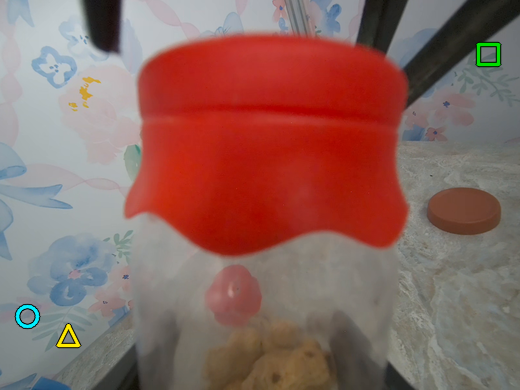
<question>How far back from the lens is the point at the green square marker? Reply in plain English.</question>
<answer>From the viewpoint of this photo, the point at the green square marker is 16.5 inches away.</answer>
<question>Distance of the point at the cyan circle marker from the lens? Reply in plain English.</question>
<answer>Seen from the camera, the point at the cyan circle marker lies at a depth of 16.6 inches.</answer>
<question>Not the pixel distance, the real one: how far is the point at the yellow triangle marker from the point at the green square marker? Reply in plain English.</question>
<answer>The point at the yellow triangle marker and the point at the green square marker are 39.3 inches apart.</answer>
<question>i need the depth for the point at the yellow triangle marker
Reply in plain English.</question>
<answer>The camera is separated from the point at the yellow triangle marker by 18.3 inches.</answer>
